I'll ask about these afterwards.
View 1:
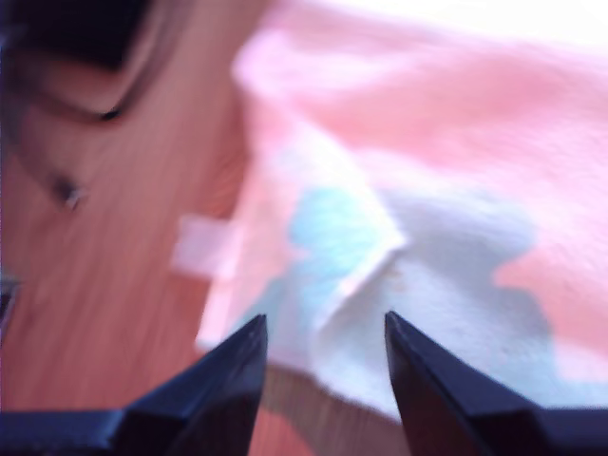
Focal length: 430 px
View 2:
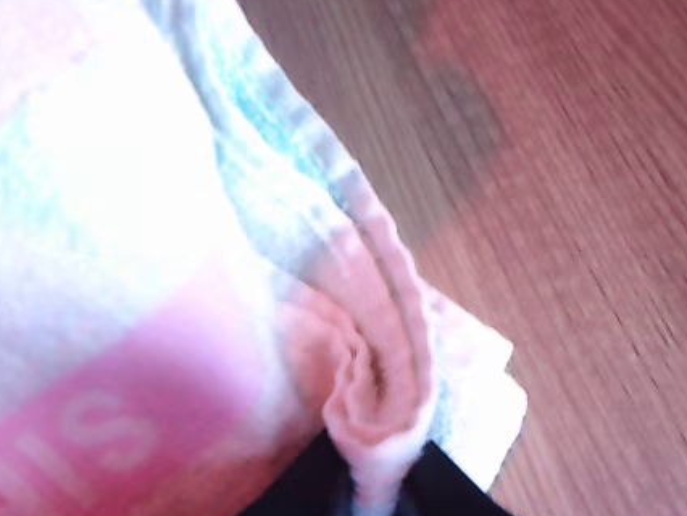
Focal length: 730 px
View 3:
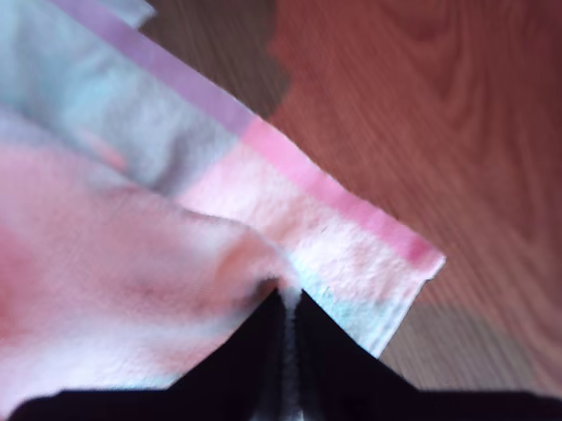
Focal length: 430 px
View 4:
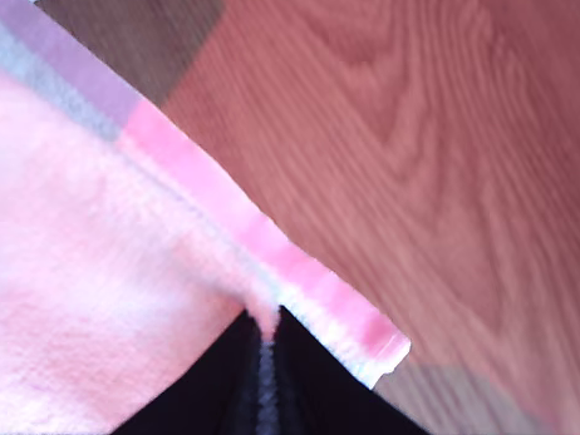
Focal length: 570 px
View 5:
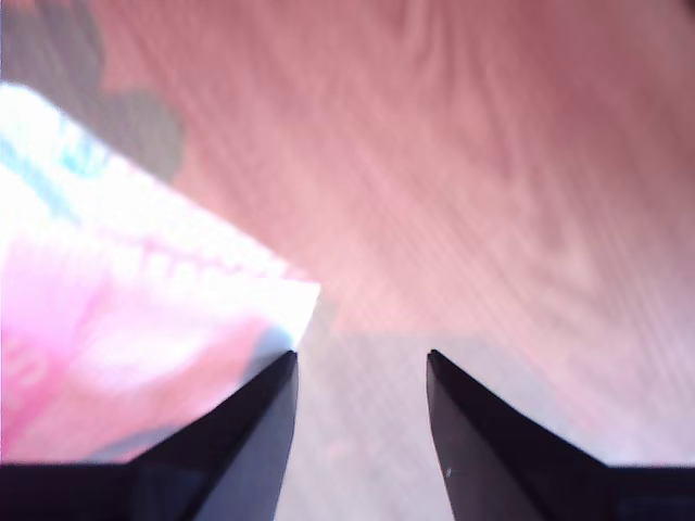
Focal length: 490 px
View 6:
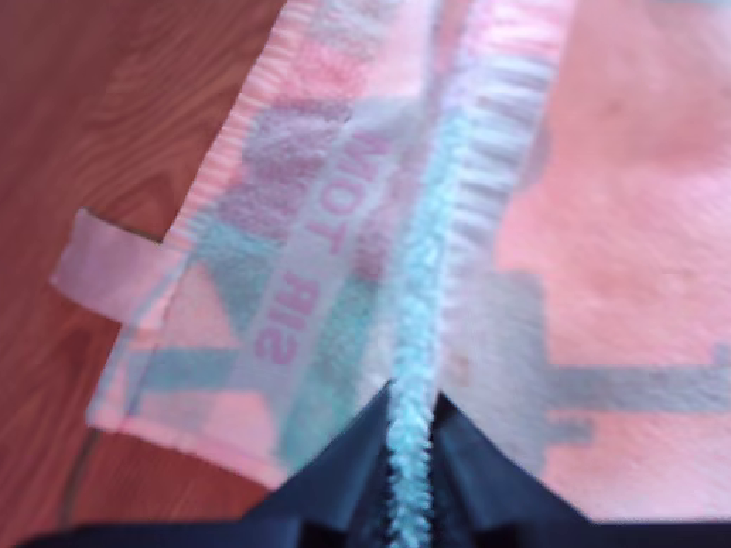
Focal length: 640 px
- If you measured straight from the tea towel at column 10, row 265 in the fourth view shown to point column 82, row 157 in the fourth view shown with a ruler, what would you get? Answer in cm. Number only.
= 3.9
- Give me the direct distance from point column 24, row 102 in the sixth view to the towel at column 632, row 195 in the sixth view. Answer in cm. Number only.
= 24.3
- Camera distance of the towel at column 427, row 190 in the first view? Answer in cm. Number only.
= 19.4
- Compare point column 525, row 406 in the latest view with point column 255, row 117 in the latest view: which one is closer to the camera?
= point column 525, row 406 in the latest view
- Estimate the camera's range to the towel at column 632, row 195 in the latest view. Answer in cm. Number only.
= 21.2
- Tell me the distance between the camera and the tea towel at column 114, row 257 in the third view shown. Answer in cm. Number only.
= 16.1
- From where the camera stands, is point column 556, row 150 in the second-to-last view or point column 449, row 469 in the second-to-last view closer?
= point column 449, row 469 in the second-to-last view
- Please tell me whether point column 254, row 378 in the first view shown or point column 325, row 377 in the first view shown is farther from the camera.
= point column 325, row 377 in the first view shown
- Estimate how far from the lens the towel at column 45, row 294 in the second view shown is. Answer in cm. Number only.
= 11.5
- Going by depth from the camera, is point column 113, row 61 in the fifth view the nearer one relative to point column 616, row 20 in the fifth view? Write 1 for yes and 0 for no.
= 1
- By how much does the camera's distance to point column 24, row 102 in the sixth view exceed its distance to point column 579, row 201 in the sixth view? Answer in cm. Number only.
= 5.6
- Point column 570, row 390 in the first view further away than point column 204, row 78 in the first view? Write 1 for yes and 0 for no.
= 0
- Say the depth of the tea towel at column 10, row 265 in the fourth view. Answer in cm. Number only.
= 15.9
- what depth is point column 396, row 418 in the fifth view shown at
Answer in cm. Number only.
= 16.9
